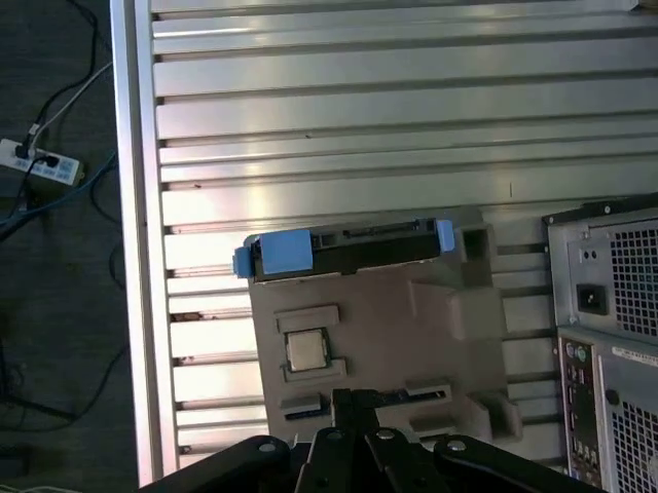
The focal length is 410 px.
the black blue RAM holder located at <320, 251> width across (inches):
1.0
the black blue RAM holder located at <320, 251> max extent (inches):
4.4
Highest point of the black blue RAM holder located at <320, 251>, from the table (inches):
6.5
